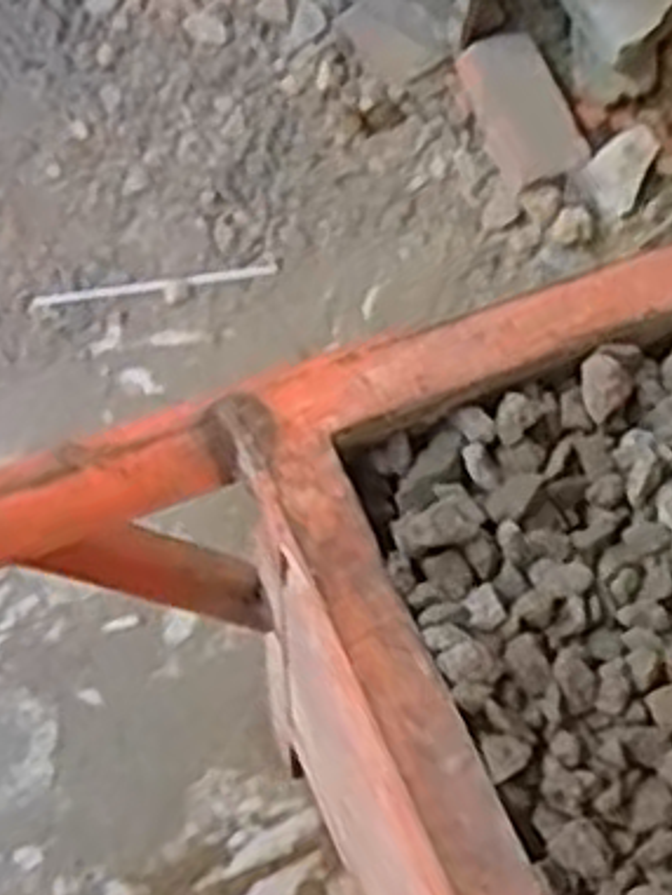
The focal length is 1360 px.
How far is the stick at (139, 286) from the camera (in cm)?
147.0
